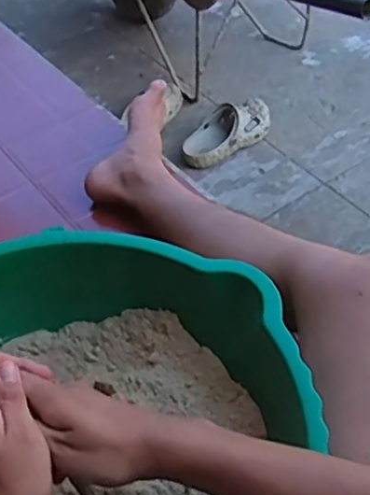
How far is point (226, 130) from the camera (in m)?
1.487
